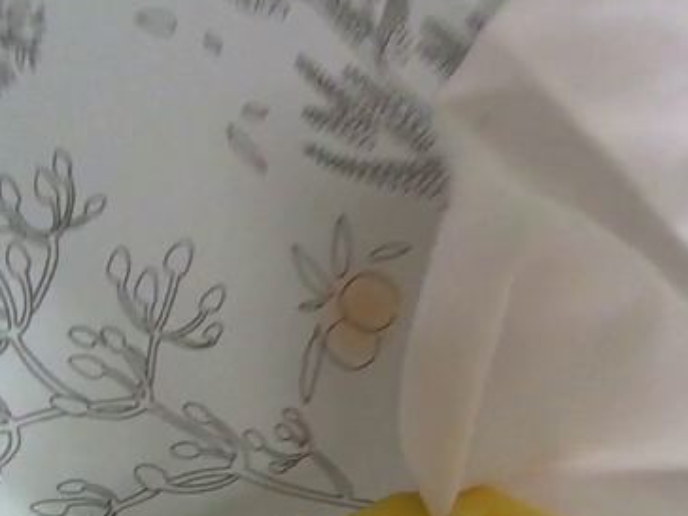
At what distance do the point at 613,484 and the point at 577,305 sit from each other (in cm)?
3.4

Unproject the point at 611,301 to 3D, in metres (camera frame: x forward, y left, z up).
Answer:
(0.129, -0.048, -0.008)

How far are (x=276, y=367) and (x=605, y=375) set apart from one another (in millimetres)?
59

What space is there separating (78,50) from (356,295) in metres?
0.059

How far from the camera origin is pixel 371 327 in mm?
130

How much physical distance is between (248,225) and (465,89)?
0.143ft

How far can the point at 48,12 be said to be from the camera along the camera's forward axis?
11.9 centimetres

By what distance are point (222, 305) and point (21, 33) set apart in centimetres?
5.2

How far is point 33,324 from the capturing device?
0.125 metres

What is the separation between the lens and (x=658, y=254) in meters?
0.130

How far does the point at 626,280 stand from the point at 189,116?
3.19 inches

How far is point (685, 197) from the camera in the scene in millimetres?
129

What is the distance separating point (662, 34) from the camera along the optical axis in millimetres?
125

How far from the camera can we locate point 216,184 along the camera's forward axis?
12.5 cm

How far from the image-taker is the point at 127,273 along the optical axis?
0.411 feet

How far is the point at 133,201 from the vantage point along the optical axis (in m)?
0.124

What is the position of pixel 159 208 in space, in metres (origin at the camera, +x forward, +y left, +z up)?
(0.124, 0.030, 0.008)

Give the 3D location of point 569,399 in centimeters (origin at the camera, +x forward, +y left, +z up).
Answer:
(12.8, -4.0, -2.5)
